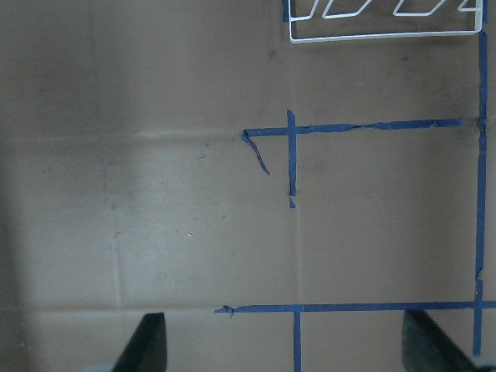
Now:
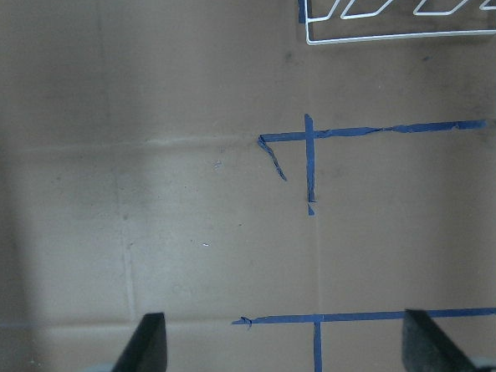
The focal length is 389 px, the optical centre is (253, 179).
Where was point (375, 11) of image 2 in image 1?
[356, 11]
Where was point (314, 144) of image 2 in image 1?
[296, 139]
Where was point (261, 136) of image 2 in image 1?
[245, 131]
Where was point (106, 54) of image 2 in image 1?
[97, 49]
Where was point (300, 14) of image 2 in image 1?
[284, 13]
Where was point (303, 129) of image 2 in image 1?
[285, 125]
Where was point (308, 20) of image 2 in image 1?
[291, 19]
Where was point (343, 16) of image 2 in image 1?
[324, 15]
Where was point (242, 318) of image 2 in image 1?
[225, 307]
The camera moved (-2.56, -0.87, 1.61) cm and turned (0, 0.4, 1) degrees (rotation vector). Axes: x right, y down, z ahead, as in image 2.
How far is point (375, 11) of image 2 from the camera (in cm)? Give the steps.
In image 1: (356, 11)
Lens distortion: small
Without the rotation = (356, 11) rotated by (0, -0.4, -1) degrees = (350, 10)
Parallax in x = 350 - 375 = -25 px
Pixels from centre = 350 - 253 = 97 px
Depth = (focal length × move right - pixels from centre × move ahead) / parallax = (389 × (-2.56) - 97 × 1.61) / (-25) = (-995.84 - 156.17) / (-25) = -1152.01 / (-25) = 46.1 cm
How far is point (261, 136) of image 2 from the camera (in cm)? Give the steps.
In image 1: (245, 131)
Lens distortion: small
Without the rotation = (245, 131) rotated by (0, -0.4, -1) degrees = (241, 131)
Parallax in x = 241 - 261 = -20 px
Pixels from centre = 241 - 253 = -12 px
Depth = (focal length × move right - pixels from centre × move ahead) / parallax = (389 × (-2.56) - (-12) × 1.61) / (-20) = (-995.84 - (-19.32)) / (-20) = -976.52 / (-20) = 48.8 cm
